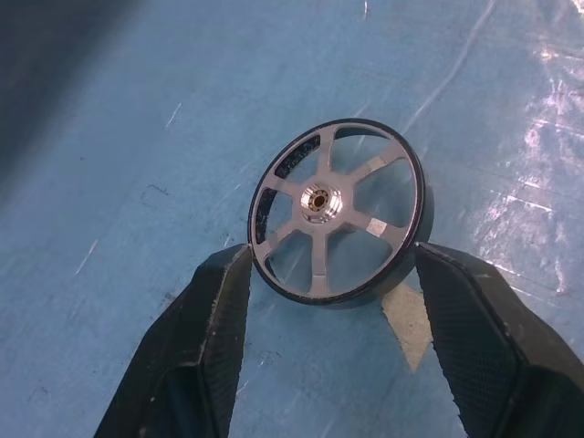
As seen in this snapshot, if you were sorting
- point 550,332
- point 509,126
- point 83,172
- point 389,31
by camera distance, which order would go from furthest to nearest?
point 83,172 > point 389,31 > point 509,126 > point 550,332

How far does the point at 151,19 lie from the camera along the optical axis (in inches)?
11.06

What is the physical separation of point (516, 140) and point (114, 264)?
22.8 centimetres

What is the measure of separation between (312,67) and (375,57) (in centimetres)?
3.7

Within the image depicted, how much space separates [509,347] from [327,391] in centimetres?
11.0

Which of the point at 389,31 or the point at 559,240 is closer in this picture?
the point at 559,240

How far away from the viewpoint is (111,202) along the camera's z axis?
9.24 inches

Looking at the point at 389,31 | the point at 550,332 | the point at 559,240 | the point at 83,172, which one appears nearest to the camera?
the point at 550,332

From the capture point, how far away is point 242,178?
0.675 ft

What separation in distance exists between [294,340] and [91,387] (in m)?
0.124

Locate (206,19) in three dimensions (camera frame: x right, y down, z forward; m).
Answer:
(-0.064, -0.149, 0.259)

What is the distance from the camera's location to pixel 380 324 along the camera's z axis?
0.516ft

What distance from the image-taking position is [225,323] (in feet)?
0.243

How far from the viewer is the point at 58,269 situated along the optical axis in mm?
232

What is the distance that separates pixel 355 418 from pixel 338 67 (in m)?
0.183

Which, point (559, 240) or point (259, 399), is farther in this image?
point (259, 399)

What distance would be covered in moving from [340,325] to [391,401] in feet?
0.120

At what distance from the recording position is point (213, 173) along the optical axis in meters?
0.214

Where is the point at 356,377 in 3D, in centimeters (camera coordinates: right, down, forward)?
(2.7, 6.7, 15.4)

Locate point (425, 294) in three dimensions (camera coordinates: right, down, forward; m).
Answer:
(0.036, 0.020, 0.099)

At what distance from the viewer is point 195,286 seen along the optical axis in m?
0.078

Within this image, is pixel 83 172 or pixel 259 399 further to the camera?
pixel 83 172

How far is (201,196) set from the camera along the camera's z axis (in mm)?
211
